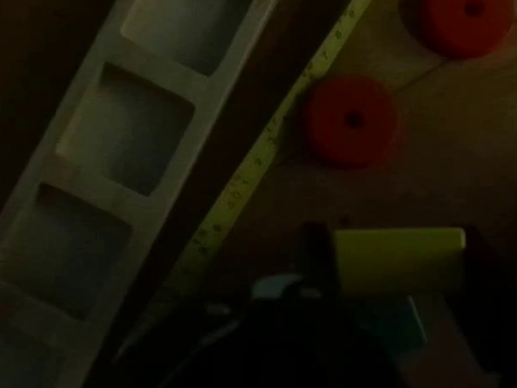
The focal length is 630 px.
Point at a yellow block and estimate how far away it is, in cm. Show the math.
Pixel: (402, 261)
Edges: (399, 229), (400, 294)
Size in the image = sqrt((400 - 399)**2 + (294 - 229)**2) = 65 px
Actual size ~ 1.6 cm
Distance = focal length * actual size / size in the image = 630 * 1.6 / 65 = 15.5 cm
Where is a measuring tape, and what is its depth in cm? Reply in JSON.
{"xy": [196, 256], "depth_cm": 23.9}
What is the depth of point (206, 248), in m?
0.240
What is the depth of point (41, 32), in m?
0.249
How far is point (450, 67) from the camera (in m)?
0.257
